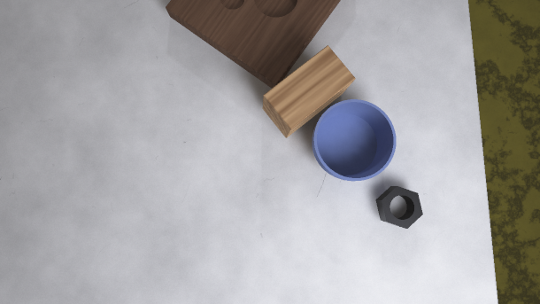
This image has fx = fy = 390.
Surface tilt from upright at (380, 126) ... 7°
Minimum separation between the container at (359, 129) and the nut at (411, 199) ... 2.2 cm
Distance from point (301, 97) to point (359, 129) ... 7.9 cm
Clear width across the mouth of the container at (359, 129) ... 6.3 cm
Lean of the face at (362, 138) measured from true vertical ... 90°
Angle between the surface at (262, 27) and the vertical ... 90°
